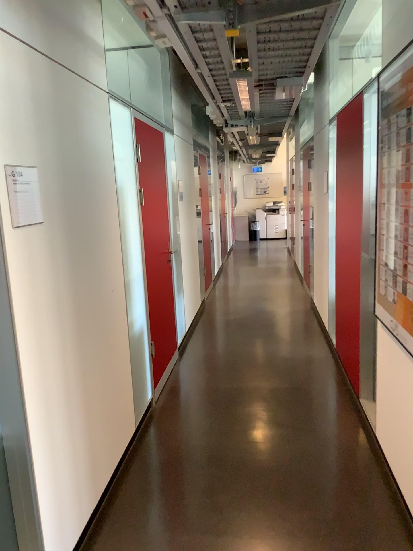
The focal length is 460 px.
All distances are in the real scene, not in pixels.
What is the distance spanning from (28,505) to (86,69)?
6.50 ft

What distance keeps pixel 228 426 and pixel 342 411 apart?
83 centimetres

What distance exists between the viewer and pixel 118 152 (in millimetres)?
2777

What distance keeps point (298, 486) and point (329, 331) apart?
2.21 m

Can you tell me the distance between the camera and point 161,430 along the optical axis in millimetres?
3082

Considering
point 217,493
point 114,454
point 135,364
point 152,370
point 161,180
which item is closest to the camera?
point 217,493

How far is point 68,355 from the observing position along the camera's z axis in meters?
2.01

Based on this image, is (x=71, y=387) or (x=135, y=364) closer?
(x=71, y=387)

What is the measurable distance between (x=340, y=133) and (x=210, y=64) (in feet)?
4.07

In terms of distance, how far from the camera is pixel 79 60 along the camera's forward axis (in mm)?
2219

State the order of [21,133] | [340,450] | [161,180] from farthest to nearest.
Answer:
1. [161,180]
2. [340,450]
3. [21,133]

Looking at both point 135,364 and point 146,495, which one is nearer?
point 146,495

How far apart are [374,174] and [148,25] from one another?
1316 millimetres

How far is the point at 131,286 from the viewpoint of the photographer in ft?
9.68

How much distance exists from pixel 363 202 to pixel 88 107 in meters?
1.53

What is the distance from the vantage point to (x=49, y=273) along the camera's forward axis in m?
1.83

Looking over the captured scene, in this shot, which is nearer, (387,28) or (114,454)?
(387,28)

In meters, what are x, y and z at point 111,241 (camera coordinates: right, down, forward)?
(-0.54, -0.16, 2.63)

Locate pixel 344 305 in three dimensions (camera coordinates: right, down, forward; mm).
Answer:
(1107, 289, 3650)

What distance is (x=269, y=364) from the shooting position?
4156 mm

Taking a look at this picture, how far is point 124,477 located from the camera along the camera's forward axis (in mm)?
2588

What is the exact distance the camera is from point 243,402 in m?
3.42

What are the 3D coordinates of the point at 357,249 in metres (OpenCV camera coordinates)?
(1.08, -0.14, 3.27)
